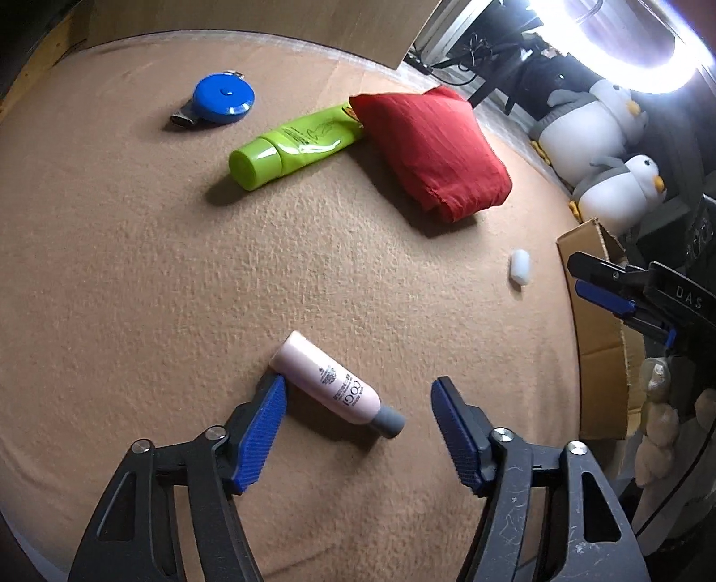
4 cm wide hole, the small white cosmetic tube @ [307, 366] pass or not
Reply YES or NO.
YES
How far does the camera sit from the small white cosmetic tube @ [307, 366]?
11.3 cm
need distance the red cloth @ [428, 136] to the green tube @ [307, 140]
8.5 cm
